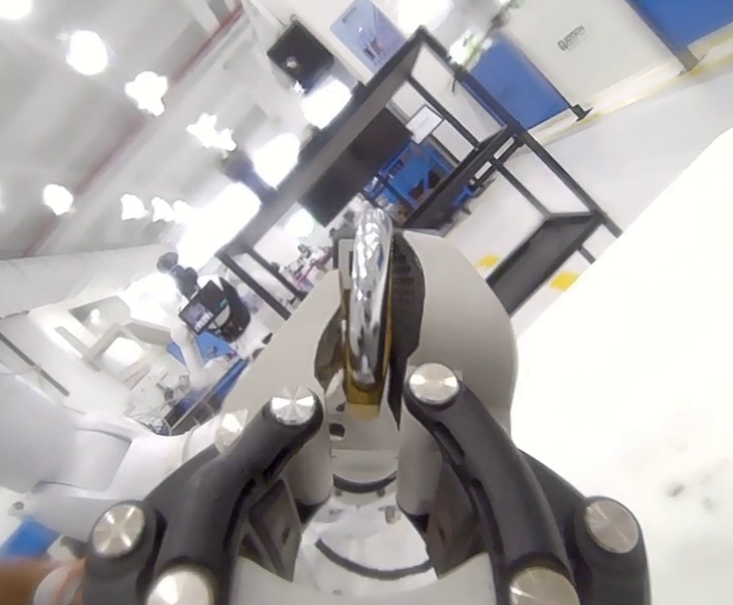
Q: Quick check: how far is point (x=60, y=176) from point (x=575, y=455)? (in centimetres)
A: approx. 497.3 centimetres
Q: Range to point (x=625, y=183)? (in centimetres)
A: approx. 246.2 centimetres
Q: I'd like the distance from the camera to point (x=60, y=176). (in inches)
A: approx. 167.5 inches
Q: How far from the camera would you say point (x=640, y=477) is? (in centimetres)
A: approx. 32.4 centimetres
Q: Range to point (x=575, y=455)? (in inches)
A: approx. 15.4 inches
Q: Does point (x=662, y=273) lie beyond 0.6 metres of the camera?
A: no
